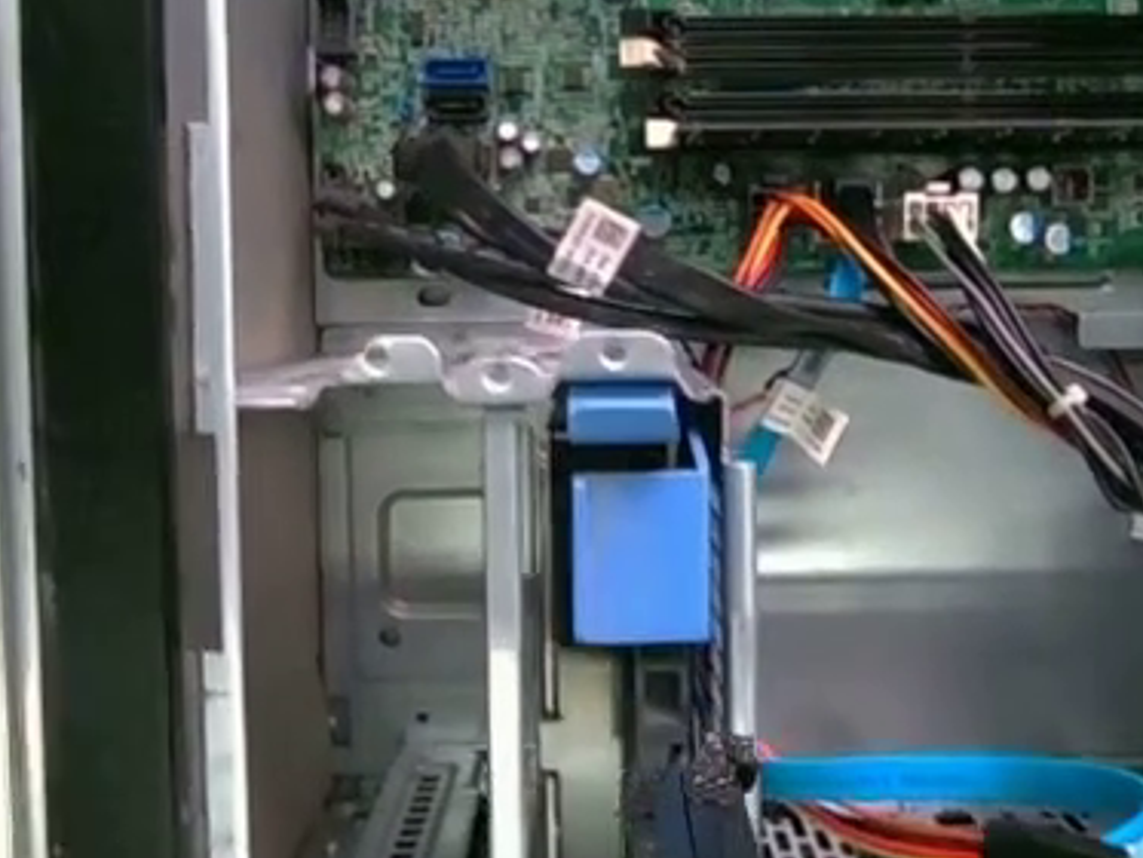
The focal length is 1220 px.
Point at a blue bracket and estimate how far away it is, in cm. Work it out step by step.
Location: (641, 525)
Edges: (640, 387), (644, 644)
Size in the image = √((644 − 640)² + (644 − 387)²) = 257 px
Actual size ≈ 4.0 cm
Distance = focal length × actual size / size in the image = 1220 × 4.0 / 257 = 19.0 cm
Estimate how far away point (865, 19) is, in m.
0.32
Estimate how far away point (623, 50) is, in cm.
30.2
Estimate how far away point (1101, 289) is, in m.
0.33
